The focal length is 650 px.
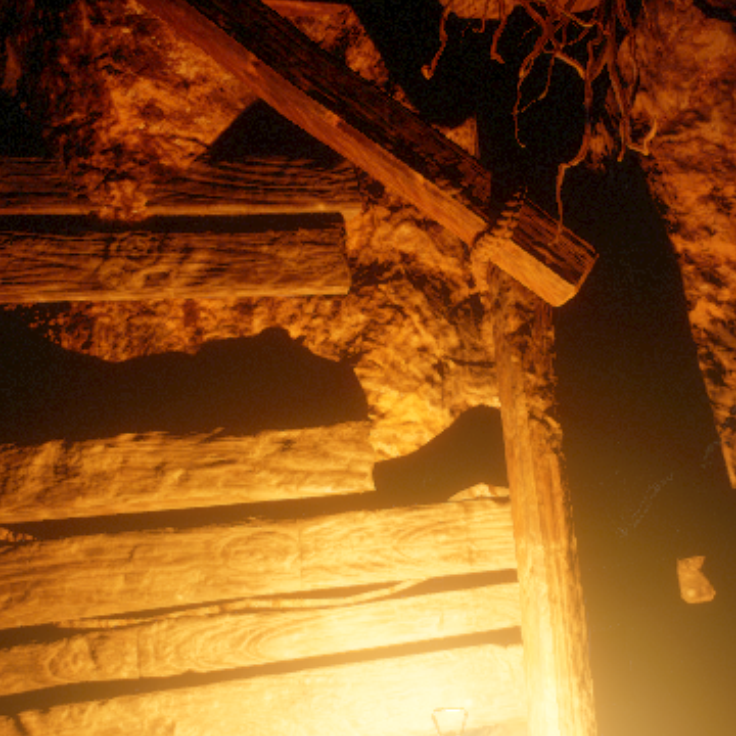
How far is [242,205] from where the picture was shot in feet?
7.77

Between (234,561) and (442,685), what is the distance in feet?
2.61

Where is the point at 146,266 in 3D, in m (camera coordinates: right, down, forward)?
(-0.74, -0.34, 2.29)

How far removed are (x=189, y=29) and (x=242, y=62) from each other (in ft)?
0.72

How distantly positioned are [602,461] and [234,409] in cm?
140

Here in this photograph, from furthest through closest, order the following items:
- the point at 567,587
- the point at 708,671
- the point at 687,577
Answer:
the point at 708,671
the point at 687,577
the point at 567,587

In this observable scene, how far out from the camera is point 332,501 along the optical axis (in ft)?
7.83

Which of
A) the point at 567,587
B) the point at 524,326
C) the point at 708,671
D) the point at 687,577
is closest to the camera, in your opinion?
the point at 567,587

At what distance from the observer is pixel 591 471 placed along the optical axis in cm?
247

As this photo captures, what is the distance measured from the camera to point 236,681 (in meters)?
2.07

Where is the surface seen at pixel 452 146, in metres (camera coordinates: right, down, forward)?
(0.27, -0.69, 2.03)

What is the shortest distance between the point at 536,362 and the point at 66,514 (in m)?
1.57

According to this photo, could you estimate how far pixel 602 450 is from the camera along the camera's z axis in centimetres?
245

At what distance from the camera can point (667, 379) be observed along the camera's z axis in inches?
103

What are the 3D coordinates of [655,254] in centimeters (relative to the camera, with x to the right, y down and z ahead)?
(121, -47, 267)

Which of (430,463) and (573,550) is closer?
(573,550)

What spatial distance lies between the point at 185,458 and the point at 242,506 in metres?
0.35

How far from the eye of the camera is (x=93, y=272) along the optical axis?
227 centimetres

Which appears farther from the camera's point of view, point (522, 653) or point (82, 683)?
point (82, 683)

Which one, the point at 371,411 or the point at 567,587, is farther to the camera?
the point at 371,411

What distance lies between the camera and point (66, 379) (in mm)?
2360

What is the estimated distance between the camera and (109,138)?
7.48ft

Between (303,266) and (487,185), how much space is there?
71 cm
